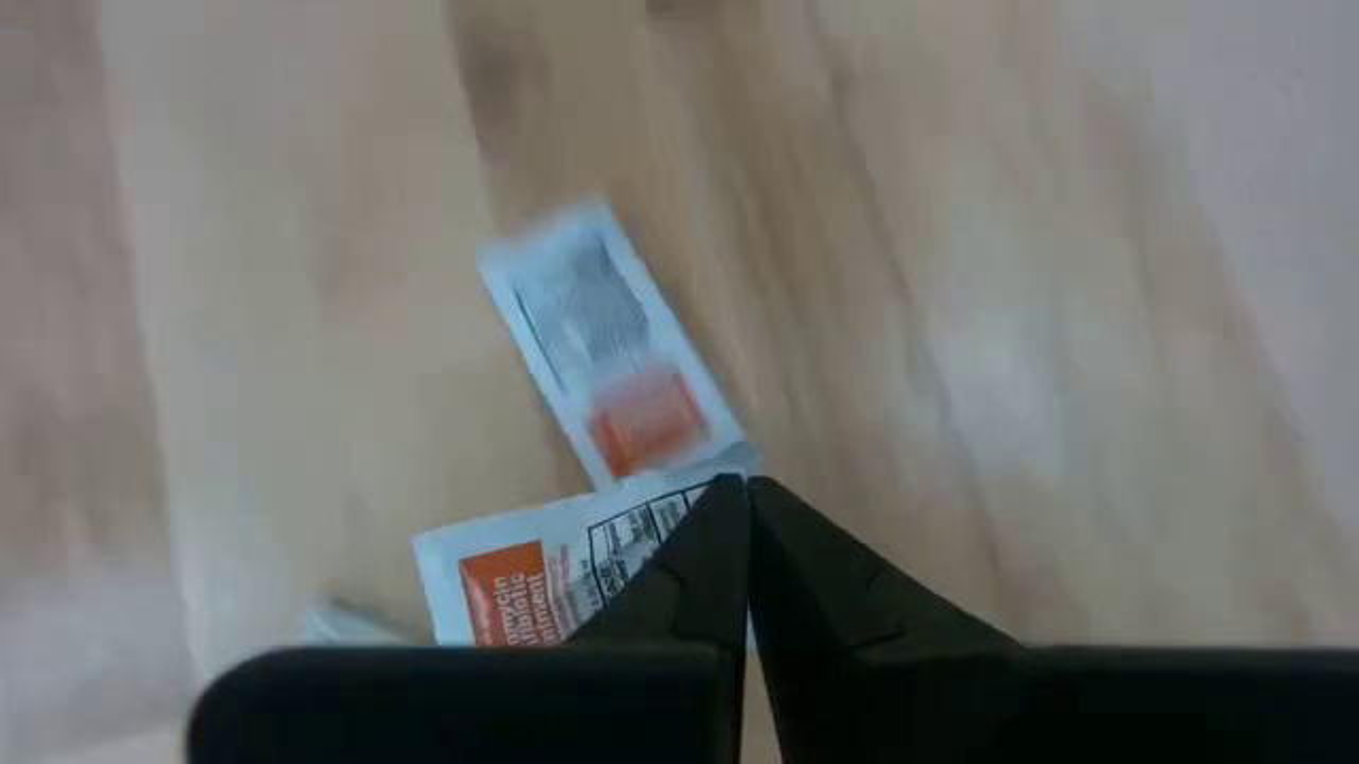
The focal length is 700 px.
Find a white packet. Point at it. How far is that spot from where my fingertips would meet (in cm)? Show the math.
Where the fingertips would meet: pixel (750, 501), depth ≈ 10.9 cm
White packet: pixel (621, 374), depth ≈ 14.0 cm
Forward = object depth - fingertip depth = 14.0 - 10.9 = 3.1 cm
Right of the fingertips ≈ -2.3 cm
Down from the fingertips ≈ -2.0 cm
Distance = √(forward² + right² + down²) = √(3.1² + (-2.3)² + (-2.0)²) = 4.3 cm
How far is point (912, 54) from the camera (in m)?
0.141
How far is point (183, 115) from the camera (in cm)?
16.5
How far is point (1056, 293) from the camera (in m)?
0.131
